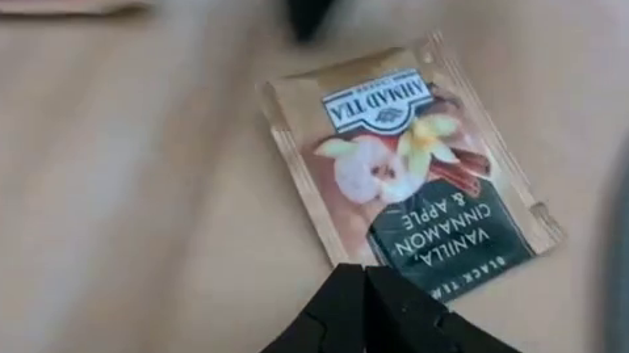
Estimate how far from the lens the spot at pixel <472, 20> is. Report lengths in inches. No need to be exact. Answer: That's 7 in.
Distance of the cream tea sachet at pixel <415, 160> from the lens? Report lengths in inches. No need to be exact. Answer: The cream tea sachet at pixel <415, 160> sits about 5 in away.
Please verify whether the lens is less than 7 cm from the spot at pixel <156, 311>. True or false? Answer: False.
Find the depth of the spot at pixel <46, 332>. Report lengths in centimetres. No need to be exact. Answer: It's roughly 9 cm from the lens.
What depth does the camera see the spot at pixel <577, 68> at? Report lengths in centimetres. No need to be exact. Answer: It's roughly 16 cm from the lens.
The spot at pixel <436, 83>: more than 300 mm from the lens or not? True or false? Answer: False.
